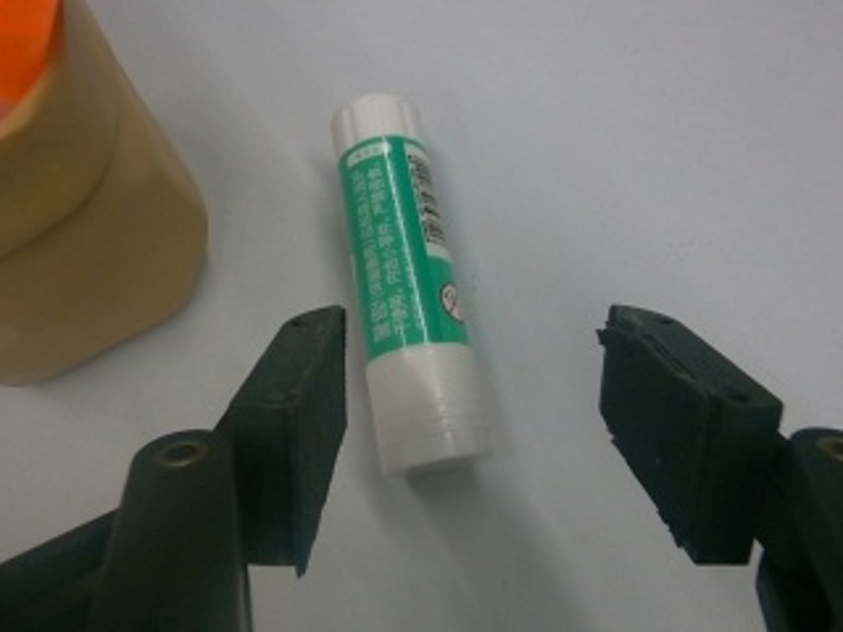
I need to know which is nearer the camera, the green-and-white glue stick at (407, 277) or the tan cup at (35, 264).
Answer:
The tan cup.
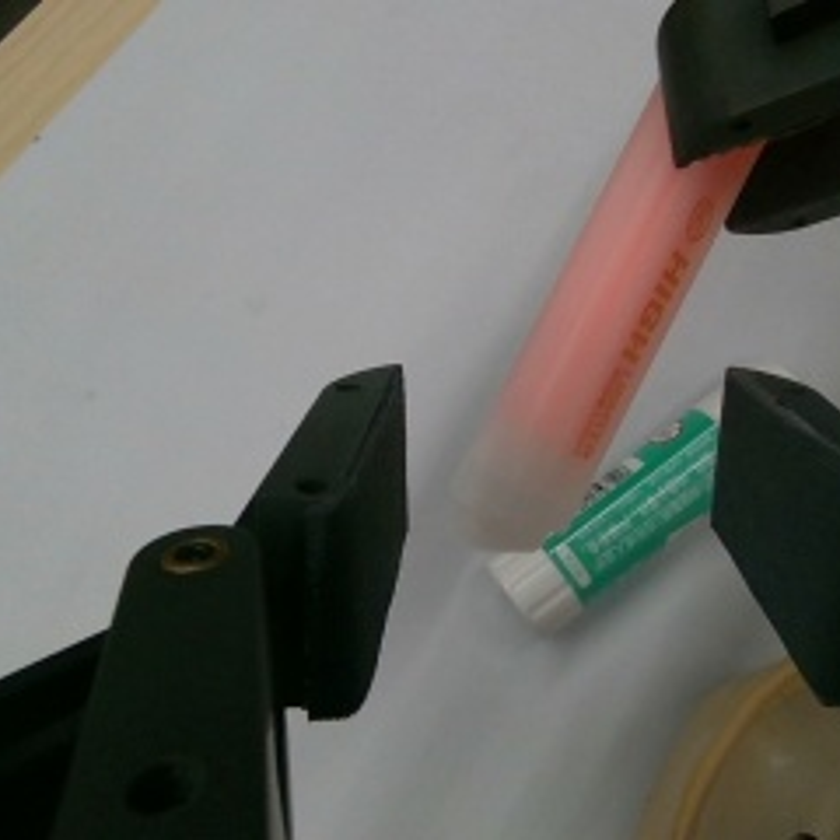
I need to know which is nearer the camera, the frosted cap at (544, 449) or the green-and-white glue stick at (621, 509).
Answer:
The frosted cap.
